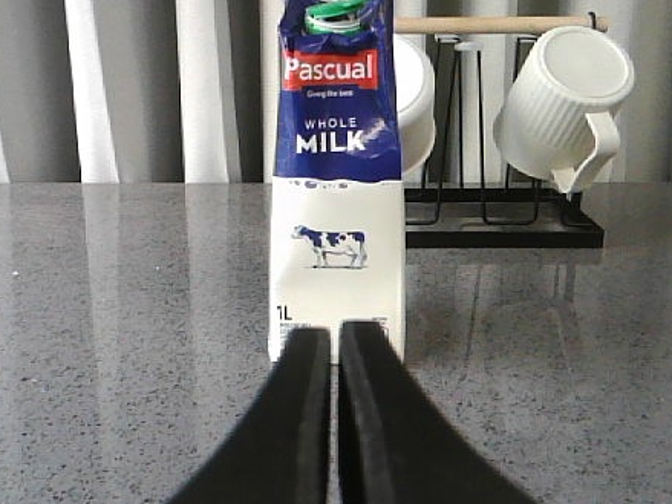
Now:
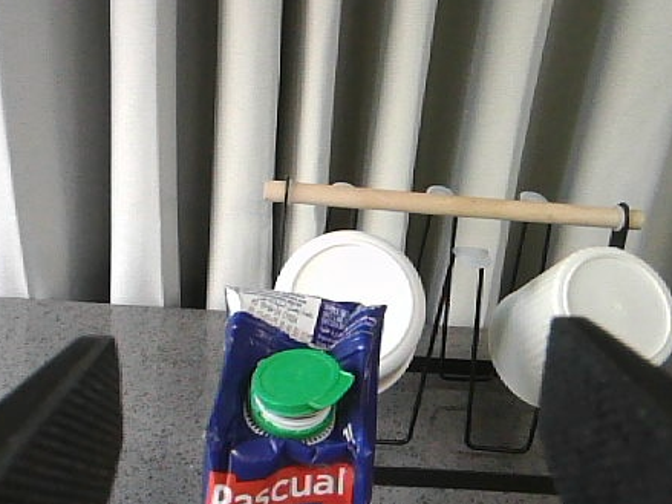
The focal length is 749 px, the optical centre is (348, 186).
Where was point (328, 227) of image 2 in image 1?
hidden
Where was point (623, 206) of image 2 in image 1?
[591, 14]
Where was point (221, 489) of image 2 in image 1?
[291, 60]
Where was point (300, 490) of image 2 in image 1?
[343, 74]
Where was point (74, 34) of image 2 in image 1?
out of view
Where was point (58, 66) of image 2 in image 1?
out of view
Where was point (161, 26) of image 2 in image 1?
out of view
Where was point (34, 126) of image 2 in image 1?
[117, 30]
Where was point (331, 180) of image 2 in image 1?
hidden
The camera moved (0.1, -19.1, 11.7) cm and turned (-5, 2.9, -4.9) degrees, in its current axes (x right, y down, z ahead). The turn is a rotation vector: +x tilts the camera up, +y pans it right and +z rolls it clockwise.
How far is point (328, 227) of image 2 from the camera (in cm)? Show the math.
In image 1: hidden, so can't triangulate
Estimated depth ≈ 61.6 cm
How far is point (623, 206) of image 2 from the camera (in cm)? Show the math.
In image 1: (591, 14)
Lens distortion: small
With the camera's turn undone = (591, 14) rotated by (5, -2.9, 4.9) degrees = (571, -33)
Disparity in y = -33 − 206 = -239 px
Pixels from centre = -33 − 186 = -219 px
Depth = (focal length × move down − pixels from centre × move ahead) ÷ disparity = (749 × (-19.1) − (-219) × 11.7) ÷ (-239) = (-14305.9 − (-2562.3)) ÷ (-239) = -11743.6 ÷ (-239) = 49.1 cm
